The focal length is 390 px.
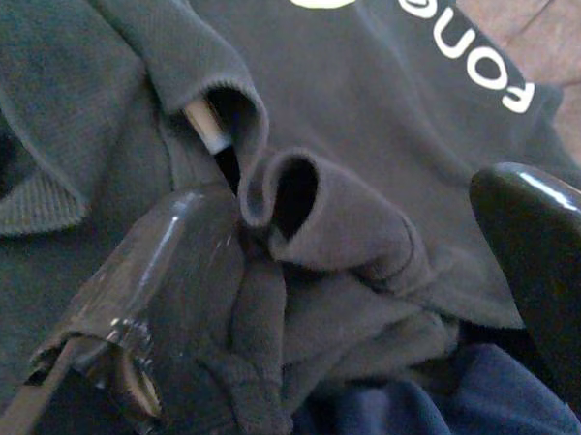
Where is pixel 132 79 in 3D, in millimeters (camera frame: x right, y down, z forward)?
(-40, -35, 99)

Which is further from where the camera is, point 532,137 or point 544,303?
point 532,137

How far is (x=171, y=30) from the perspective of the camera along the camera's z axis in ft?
0.334

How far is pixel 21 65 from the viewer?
8.5 centimetres

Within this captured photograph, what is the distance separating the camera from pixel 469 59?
254 mm

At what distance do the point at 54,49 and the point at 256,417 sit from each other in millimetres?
92

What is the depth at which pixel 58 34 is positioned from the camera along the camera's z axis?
0.089 metres

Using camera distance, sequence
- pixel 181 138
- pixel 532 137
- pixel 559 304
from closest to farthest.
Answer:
pixel 559 304
pixel 181 138
pixel 532 137

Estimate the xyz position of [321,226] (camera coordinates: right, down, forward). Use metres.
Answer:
(0.008, 0.002, 0.105)

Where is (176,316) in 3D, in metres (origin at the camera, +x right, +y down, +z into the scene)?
(-0.019, 0.017, 0.066)

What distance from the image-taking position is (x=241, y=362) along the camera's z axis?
0.279 ft

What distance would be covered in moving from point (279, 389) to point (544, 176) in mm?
73

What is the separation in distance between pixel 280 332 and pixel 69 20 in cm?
8.9

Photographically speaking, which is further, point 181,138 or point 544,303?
point 181,138

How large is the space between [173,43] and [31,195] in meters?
0.051

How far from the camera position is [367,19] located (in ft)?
0.636

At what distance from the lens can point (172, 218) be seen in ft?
0.234

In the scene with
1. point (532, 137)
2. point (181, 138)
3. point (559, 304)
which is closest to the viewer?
point (559, 304)

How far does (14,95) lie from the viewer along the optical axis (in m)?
0.082

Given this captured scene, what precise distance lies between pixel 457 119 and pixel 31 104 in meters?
0.221

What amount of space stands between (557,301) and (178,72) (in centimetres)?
9.8

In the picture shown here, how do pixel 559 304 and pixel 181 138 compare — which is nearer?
pixel 559 304

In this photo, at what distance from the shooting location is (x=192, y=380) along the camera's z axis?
0.071 metres
